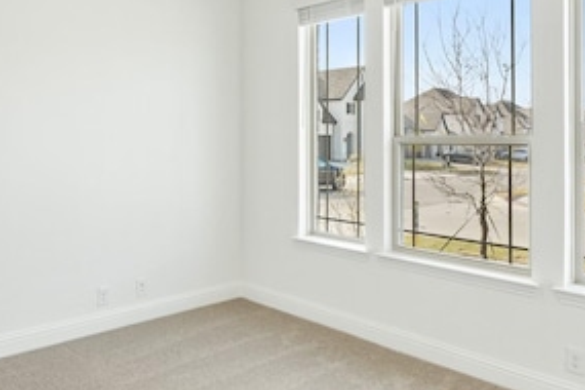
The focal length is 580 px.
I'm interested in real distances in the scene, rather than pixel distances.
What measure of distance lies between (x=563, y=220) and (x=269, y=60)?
2422mm

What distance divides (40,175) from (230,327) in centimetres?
168

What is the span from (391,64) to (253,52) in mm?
1284

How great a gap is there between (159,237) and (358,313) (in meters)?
1.53

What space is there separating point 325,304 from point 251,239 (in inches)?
35.5

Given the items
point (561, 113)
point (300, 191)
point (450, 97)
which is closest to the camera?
point (561, 113)

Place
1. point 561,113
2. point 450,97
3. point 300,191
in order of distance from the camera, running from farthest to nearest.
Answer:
1. point 300,191
2. point 450,97
3. point 561,113

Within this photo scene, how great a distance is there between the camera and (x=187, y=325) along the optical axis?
4.19 metres

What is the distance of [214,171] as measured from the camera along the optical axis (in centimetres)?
470

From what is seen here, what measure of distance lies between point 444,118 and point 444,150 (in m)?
0.21

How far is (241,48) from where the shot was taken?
4.79 metres

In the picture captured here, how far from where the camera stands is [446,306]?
11.9ft

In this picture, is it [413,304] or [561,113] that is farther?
[413,304]

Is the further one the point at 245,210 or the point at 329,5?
the point at 245,210

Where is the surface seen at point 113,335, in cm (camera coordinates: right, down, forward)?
(-122, 94, 393)

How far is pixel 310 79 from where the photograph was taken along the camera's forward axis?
4489 millimetres

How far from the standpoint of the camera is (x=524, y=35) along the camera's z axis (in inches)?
133

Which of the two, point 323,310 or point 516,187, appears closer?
point 516,187

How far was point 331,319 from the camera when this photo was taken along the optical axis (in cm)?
427

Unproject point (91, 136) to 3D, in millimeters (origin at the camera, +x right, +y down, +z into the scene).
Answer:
(-1382, -404, 3839)

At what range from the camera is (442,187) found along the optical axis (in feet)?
12.6

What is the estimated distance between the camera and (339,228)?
448 centimetres

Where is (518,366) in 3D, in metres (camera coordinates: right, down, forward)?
(1.18, 0.89, 3.36)
